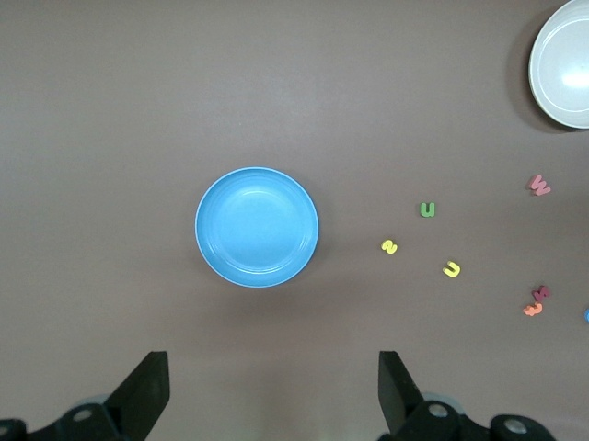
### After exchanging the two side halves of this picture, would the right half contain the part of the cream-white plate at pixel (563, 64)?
no

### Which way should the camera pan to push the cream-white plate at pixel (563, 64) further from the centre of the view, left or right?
left

